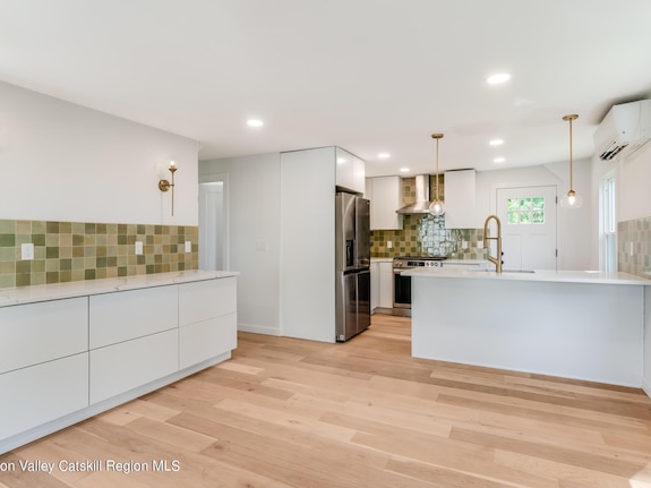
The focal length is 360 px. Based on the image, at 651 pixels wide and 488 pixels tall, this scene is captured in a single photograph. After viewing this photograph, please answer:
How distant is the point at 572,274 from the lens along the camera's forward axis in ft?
10.6

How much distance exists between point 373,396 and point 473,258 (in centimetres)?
392

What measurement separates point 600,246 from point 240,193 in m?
4.59

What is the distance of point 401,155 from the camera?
4.76 meters

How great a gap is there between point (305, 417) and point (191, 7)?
8.11ft

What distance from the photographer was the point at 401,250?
6555 mm

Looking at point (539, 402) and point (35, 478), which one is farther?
point (539, 402)

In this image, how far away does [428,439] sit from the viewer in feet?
7.24

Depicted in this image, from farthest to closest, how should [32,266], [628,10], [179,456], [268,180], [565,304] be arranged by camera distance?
[268,180] → [565,304] → [32,266] → [179,456] → [628,10]

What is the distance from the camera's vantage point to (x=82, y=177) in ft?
9.66

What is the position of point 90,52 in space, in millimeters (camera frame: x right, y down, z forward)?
(-1354, -1101, 2109)

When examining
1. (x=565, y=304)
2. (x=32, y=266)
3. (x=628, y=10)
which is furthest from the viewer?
(x=565, y=304)

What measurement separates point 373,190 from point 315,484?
5.17 meters

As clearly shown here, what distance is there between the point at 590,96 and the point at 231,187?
156 inches

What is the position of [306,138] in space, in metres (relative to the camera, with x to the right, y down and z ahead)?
(-0.21, -1.15, 3.99)

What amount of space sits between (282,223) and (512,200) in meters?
3.63

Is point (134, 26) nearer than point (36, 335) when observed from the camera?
Yes

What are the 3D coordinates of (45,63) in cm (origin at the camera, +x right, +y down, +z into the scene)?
(-171, -110, 224)

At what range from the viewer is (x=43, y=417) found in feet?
7.24

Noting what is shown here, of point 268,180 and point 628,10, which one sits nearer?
point 628,10

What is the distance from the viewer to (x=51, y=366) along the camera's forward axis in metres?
2.25

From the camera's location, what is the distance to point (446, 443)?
2.17 meters

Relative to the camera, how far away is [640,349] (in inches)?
116
